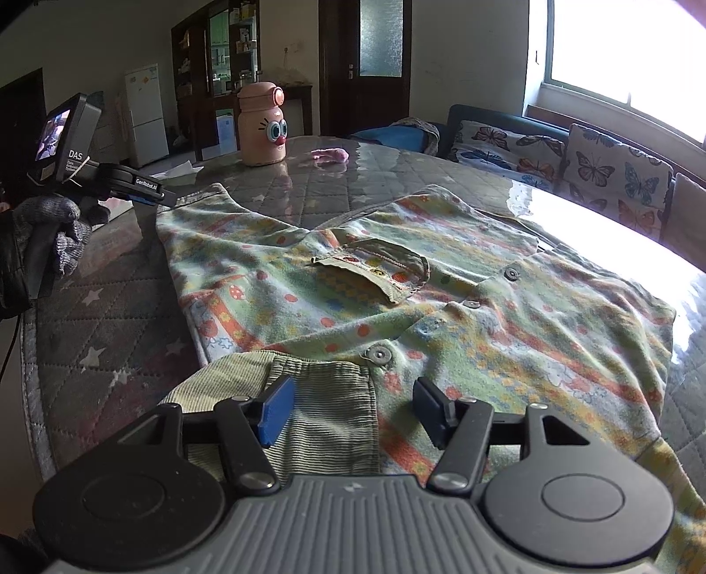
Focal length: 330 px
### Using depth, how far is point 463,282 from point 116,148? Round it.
505 centimetres

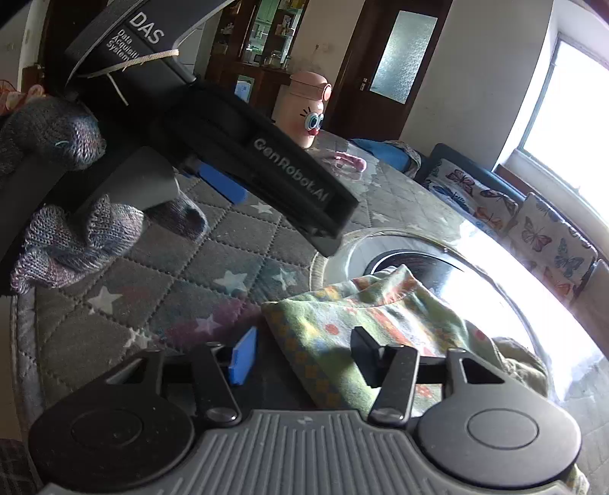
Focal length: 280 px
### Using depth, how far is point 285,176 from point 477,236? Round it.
51 centimetres

